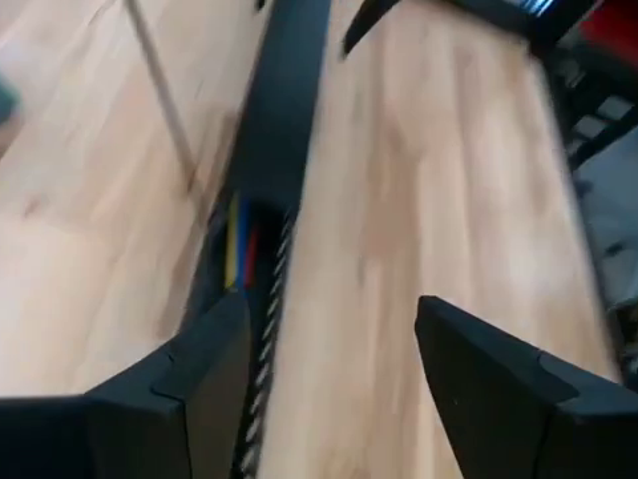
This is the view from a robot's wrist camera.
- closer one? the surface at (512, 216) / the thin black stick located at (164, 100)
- the thin black stick located at (164, 100)
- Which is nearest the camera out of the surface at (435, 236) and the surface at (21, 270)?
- the surface at (21, 270)
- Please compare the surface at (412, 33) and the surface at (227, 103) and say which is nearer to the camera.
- the surface at (227, 103)
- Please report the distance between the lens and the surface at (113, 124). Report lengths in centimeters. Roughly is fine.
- ~30 centimeters
